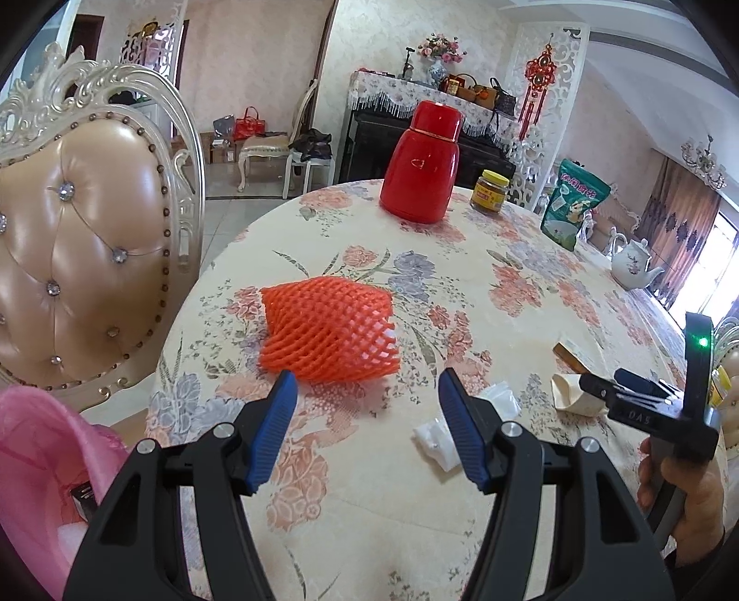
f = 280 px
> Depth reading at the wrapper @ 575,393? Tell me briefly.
Along the camera's viewing axis, the wrapper @ 575,393 is 9.3 in out.
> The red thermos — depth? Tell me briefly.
From where the picture was taken, the red thermos is about 18.2 in away.
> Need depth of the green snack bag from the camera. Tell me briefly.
The depth of the green snack bag is 24.1 in.
